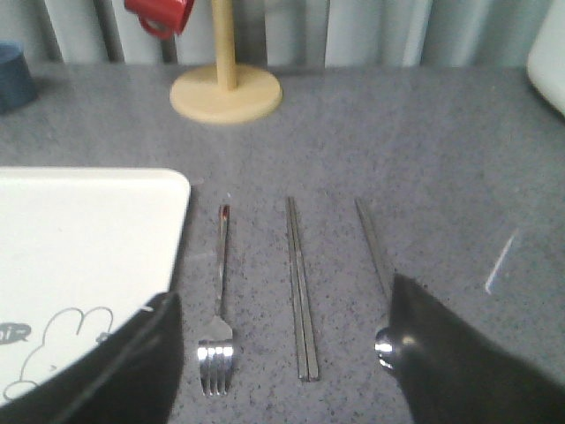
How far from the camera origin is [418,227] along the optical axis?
16.24 inches

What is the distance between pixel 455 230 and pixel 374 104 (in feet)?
0.757

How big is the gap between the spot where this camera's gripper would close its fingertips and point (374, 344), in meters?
0.231

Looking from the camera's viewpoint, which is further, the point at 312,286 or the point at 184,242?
the point at 184,242

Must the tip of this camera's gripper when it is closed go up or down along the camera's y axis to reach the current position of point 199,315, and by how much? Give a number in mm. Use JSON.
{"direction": "down", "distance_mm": 57}

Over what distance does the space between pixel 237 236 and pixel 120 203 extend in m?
0.123

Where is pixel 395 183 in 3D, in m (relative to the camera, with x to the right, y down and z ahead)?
(0.123, -0.020, 0.459)

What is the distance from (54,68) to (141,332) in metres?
0.657

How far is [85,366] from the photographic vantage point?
0.256ft

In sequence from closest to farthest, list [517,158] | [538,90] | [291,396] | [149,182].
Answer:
[291,396] → [149,182] → [517,158] → [538,90]

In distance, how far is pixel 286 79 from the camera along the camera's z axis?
623mm

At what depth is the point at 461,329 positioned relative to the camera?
8.7 cm

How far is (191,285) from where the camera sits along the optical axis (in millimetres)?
359

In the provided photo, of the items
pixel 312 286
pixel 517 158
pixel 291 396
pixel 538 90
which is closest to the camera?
pixel 291 396

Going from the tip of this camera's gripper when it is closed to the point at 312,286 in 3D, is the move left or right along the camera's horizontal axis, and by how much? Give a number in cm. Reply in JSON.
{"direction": "right", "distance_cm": 2.5}

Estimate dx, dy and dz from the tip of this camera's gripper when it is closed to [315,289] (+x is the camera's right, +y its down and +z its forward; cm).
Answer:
(2.7, 4.0, 24.3)

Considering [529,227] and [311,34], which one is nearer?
[529,227]

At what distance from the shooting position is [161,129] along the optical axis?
20.60 inches

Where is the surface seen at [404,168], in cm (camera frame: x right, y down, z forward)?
(13.7, -3.7, 47.8)

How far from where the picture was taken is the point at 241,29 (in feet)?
2.162

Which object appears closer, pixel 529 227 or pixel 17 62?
pixel 529 227

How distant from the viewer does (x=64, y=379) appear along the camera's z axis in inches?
2.92

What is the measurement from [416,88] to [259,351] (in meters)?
0.444

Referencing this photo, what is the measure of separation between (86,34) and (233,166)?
348 mm

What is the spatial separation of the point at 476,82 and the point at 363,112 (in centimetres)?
19.3

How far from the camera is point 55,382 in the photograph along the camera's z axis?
0.074 metres

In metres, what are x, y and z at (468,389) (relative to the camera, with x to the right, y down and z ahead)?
(0.031, 0.031, 0.072)
